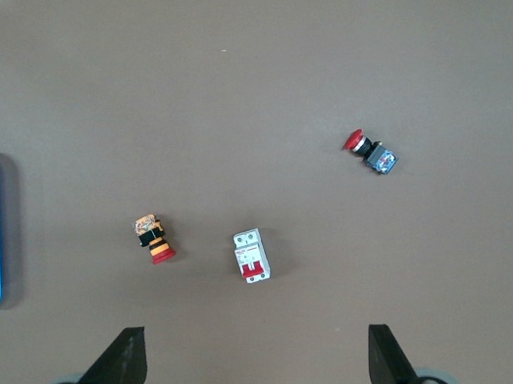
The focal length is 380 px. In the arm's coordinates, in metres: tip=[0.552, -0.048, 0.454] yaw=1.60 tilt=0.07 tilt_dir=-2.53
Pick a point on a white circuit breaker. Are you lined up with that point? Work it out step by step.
White circuit breaker: pixel (250, 251)
Going straight down, the gripper lands at: (283, 213)
Gap right in the image: about -0.046 m
Gap up in the image: about -0.048 m
Image right, in the arm's axes = (cos(yaw), sin(yaw)) = (cos(1.60), sin(1.60)) = (-0.029, 1.000)
Image up, in the arm's axes = (-sin(yaw), cos(yaw)) = (-1.000, -0.029)
Move = gap right * image right + gap up * image up = -0.046 * (-0.029, 1.000) + (-0.048) * (-1.000, -0.029) = (0.049, -0.045) m
Goal = tip + move = (0.552, -0.048) + (0.049, -0.045) = (0.601, -0.093) m
Distance to move = sqrt(0.049^2 + (-0.045)^2) = 0.067 m
Lined up (within 0.02 m)? 0.067 >= 0.02, so no
